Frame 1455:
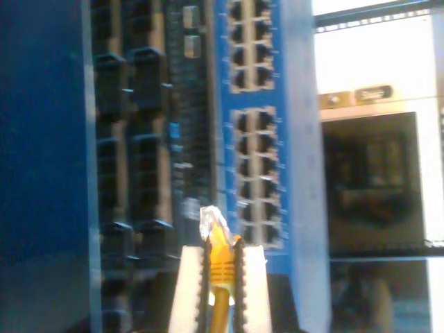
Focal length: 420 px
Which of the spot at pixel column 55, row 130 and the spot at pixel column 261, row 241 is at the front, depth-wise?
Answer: spot at pixel column 261, row 241
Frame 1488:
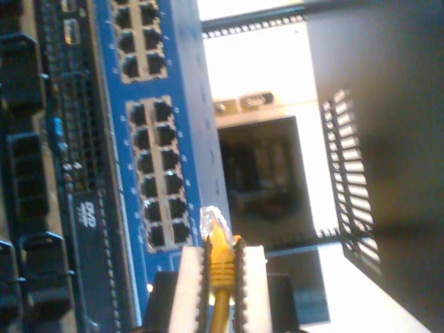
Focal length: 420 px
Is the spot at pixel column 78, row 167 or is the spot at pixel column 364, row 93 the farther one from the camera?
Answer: spot at pixel column 364, row 93
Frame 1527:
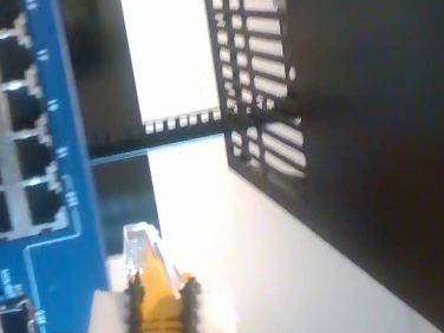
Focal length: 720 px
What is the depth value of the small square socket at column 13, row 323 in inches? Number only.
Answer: 8.2
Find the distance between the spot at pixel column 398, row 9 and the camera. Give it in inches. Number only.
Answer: 13.0
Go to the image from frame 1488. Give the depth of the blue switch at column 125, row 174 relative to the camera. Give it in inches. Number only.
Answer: 9.4
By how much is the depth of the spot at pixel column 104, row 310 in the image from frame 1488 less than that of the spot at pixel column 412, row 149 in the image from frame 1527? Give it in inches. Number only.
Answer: 4.6
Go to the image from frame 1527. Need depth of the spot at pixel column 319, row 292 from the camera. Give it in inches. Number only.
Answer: 192.9
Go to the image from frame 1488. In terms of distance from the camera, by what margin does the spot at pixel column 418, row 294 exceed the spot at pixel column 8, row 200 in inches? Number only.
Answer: 5.1
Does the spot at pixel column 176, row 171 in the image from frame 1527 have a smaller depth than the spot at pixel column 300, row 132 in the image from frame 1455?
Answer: No.
